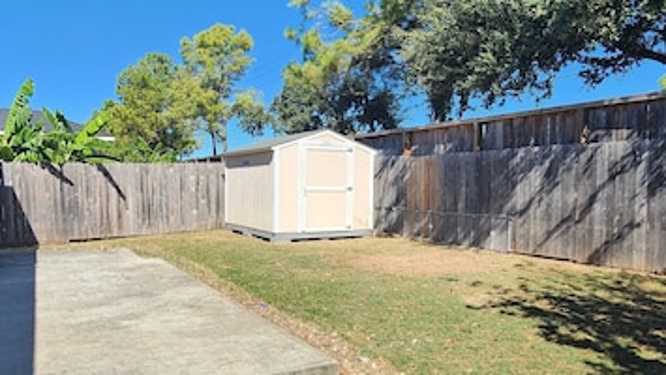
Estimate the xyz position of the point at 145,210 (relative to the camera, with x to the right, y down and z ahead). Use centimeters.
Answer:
(-494, 62, 1367)

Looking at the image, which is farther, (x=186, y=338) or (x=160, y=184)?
(x=160, y=184)

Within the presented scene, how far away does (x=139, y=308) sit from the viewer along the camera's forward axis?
207 inches

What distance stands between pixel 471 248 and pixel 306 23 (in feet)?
47.5

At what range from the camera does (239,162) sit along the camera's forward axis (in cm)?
1399

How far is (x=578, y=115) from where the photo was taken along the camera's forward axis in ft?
31.4

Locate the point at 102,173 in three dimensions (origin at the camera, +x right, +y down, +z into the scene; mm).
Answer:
(-5787, -345, 13012)

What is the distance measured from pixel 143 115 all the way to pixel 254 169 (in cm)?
1897

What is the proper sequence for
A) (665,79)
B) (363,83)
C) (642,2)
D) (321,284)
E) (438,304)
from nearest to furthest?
(438,304) → (321,284) → (642,2) → (363,83) → (665,79)

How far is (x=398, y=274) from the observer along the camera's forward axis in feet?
26.0

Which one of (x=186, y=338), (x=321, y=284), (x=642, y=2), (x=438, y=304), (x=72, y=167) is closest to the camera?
(x=186, y=338)

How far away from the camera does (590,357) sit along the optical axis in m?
4.23

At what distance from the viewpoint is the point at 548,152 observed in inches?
372

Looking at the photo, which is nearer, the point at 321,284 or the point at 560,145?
the point at 321,284

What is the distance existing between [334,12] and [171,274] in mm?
16131

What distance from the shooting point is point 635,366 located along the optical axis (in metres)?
4.02

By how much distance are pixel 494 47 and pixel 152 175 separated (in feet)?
29.5

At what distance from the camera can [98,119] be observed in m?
14.1

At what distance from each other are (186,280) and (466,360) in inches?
159

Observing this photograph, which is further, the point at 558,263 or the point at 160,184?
the point at 160,184

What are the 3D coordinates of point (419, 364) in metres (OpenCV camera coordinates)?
(0.64, 1.34, 4.00)

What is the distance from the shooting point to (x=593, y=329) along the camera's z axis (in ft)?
16.5

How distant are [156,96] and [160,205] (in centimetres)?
1753
